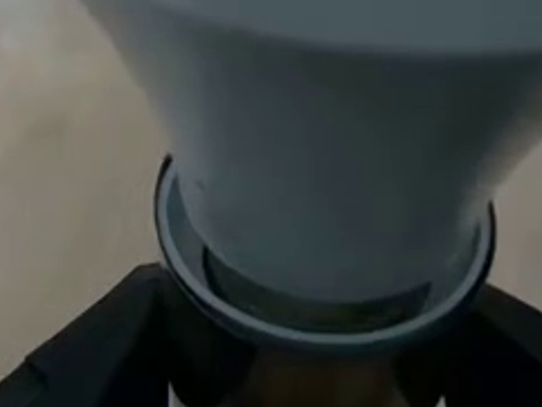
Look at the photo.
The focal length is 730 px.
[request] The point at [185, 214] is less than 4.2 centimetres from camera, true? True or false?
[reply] false
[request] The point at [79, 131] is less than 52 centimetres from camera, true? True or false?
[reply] true
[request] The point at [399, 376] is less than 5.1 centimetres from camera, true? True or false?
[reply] false
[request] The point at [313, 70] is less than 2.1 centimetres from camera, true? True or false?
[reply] false
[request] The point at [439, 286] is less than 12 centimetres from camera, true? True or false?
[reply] true
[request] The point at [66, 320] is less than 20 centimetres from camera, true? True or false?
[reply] true
